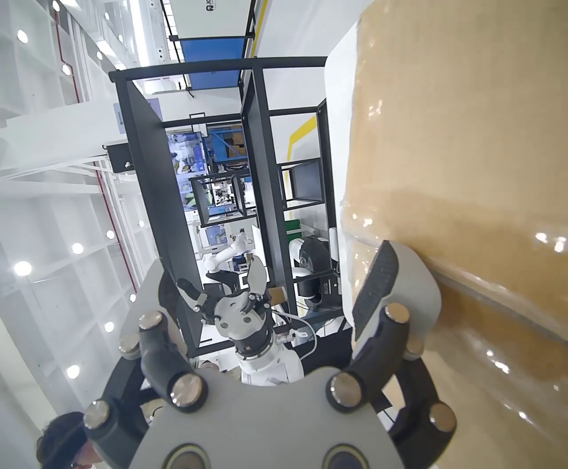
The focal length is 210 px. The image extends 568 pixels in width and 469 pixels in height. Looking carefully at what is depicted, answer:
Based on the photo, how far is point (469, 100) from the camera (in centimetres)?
6.1

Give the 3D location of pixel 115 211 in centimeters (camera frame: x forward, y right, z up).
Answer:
(421.5, -337.1, 46.2)

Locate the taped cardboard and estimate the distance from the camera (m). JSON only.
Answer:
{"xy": [443, 133], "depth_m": 0.072}

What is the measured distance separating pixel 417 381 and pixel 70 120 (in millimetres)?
4164

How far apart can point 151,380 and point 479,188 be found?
118 millimetres

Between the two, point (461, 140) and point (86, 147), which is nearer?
point (461, 140)

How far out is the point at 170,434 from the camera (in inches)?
1.89

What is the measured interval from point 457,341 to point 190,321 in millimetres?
653

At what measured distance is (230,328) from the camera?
1.002 ft

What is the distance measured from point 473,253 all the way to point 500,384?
46 millimetres

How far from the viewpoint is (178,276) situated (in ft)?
1.951

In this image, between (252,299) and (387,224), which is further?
(252,299)

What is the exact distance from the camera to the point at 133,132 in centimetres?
49.0

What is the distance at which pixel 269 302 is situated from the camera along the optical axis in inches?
11.88

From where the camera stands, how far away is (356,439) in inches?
1.88

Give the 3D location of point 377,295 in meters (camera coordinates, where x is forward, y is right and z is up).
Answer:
(0.083, 0.038, -0.024)

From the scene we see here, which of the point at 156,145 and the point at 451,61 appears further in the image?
the point at 156,145

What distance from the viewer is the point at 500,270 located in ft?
0.205
